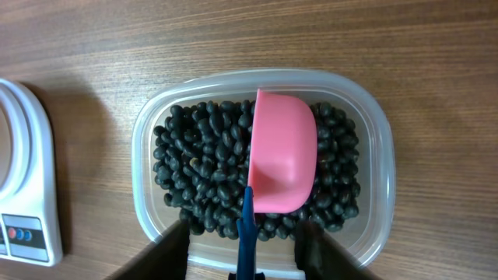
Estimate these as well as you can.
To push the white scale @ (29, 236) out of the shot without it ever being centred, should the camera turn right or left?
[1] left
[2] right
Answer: [2] right
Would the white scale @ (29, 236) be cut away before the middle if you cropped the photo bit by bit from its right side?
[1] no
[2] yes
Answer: [1] no
